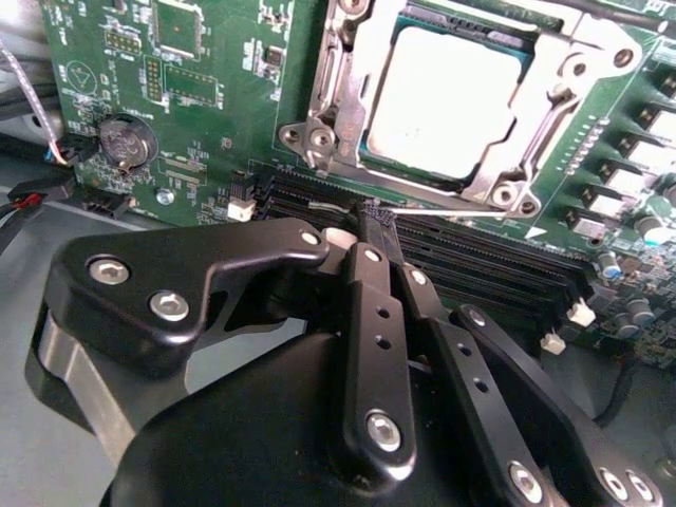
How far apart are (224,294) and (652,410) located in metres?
0.20

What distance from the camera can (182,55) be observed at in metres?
0.15

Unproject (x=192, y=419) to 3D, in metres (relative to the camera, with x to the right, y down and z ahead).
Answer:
(-0.021, 0.025, 0.061)

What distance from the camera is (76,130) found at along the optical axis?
17.6 centimetres

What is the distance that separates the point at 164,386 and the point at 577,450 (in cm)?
7.9

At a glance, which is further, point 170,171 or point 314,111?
point 170,171

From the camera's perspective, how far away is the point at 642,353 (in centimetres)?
19.7

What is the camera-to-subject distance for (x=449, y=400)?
8.3 centimetres

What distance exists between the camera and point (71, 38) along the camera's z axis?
151 millimetres

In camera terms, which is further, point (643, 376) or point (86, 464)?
point (643, 376)

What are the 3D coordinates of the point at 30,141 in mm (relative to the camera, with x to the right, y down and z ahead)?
(-150, -54, 202)

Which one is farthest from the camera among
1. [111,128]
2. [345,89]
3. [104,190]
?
[104,190]

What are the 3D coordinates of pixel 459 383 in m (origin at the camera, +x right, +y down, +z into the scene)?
(0.024, 0.026, 0.083)

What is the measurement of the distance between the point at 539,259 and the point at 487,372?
96mm

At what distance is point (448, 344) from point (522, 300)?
10.6cm

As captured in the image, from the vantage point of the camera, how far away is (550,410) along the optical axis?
91 mm

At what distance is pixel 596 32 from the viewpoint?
11.9 cm

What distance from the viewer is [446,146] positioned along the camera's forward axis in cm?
14.2

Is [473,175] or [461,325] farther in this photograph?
[473,175]

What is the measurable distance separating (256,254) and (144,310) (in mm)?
32

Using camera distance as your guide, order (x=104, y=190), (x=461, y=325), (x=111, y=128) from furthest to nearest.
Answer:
(x=104, y=190) > (x=111, y=128) > (x=461, y=325)

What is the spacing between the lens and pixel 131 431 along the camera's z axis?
0.06 m

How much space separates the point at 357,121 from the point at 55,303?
106mm
